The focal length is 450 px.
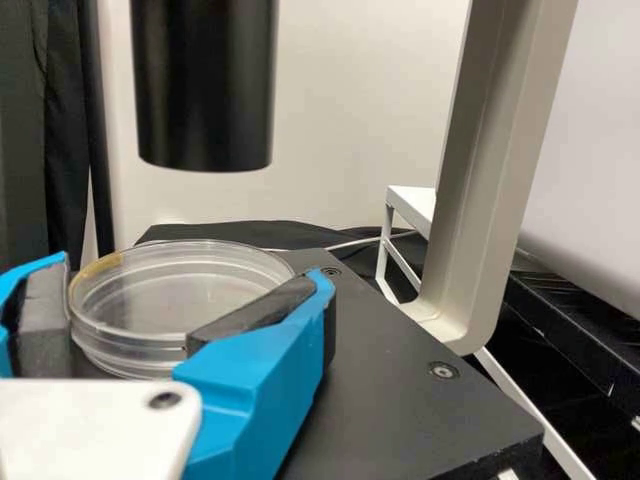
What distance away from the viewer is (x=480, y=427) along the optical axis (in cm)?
14.7

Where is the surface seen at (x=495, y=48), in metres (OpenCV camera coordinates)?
(0.075, -0.078, 0.189)

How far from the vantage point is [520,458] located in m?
0.14

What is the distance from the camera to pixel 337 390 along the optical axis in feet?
0.52

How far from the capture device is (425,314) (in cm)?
22.4

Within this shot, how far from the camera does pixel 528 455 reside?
0.15 meters

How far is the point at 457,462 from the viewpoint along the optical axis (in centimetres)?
13.3

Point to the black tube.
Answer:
[204,90]

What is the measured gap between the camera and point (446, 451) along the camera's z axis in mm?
137

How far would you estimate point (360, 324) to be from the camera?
0.20m
